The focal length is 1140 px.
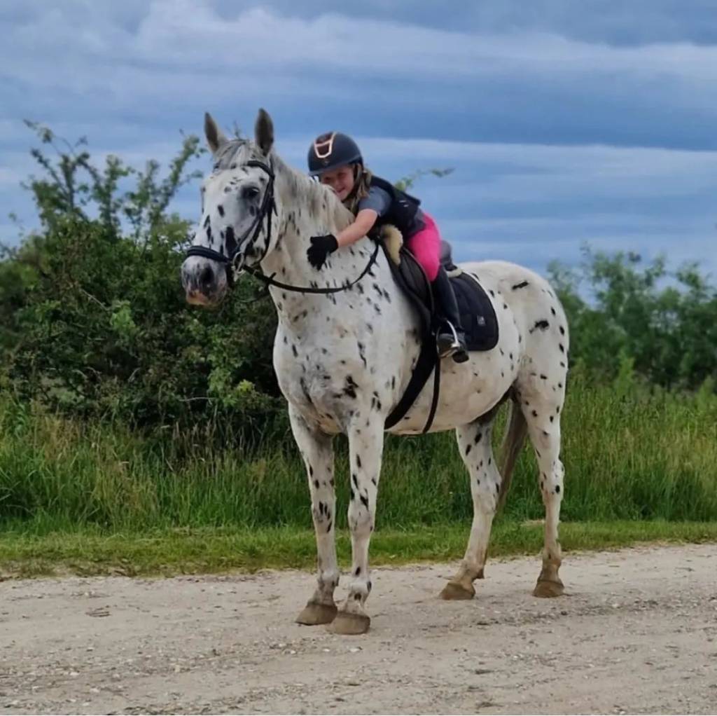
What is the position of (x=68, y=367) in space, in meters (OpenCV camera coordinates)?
(-3.21, 0.10, 12.62)

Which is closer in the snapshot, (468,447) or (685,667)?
(685,667)

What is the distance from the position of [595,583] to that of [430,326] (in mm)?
2812

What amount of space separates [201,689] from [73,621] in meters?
1.78

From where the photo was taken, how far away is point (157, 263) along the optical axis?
12680mm

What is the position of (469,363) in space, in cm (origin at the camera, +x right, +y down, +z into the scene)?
(72, 4, 741)

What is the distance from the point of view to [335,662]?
6.06 meters

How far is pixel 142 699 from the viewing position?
5.39 metres

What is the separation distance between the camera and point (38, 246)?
70.3 ft

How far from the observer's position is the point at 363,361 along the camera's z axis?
258 inches

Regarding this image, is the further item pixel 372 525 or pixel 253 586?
pixel 253 586

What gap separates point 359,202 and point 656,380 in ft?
96.8

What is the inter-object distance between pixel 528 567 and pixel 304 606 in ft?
8.21

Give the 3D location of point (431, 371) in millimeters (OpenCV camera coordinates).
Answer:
(460, 86, 7164)

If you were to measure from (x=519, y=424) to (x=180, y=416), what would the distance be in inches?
187

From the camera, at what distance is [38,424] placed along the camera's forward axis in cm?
1145

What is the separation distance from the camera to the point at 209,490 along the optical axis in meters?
10.8

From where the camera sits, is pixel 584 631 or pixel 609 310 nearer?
pixel 584 631

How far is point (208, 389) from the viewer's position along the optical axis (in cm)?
1187

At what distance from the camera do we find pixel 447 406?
24.3ft

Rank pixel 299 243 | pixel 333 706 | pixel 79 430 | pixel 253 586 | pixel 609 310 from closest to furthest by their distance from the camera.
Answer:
pixel 333 706, pixel 299 243, pixel 253 586, pixel 79 430, pixel 609 310

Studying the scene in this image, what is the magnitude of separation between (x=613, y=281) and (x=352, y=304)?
1303 inches

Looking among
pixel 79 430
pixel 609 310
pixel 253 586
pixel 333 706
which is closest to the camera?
pixel 333 706
